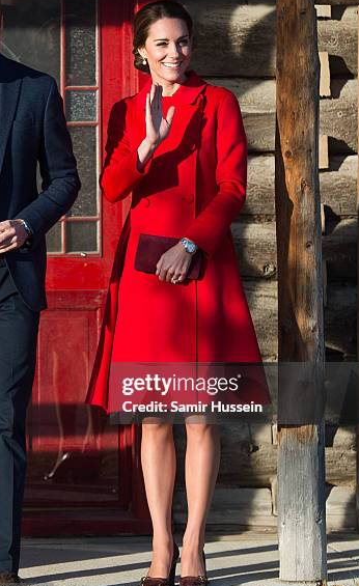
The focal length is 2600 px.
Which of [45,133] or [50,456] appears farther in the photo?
[50,456]

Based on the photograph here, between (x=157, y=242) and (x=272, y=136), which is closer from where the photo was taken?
(x=157, y=242)

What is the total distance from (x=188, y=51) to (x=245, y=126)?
2.38 metres

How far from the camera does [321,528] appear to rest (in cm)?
985

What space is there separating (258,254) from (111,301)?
227 centimetres

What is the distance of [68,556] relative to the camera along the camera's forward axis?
1121 centimetres

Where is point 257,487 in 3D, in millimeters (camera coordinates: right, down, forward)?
(370, 920, 12253)

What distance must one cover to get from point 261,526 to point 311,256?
271cm

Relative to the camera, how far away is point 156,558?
973 centimetres

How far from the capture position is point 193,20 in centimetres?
1204

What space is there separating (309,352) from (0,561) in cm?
154

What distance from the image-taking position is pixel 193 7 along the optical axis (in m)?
12.0

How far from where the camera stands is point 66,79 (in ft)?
39.9

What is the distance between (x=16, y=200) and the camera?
9.14 m

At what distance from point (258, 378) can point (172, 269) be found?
609 mm

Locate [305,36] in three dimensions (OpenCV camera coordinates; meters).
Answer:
(0.47, -0.96, 9.75)

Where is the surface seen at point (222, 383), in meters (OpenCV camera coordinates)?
(0.16, 0.34, 9.66)

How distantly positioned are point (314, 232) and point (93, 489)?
2772 millimetres

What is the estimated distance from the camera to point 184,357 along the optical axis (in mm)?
9657

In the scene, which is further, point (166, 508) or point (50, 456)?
point (50, 456)

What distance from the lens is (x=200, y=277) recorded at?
9.65 metres
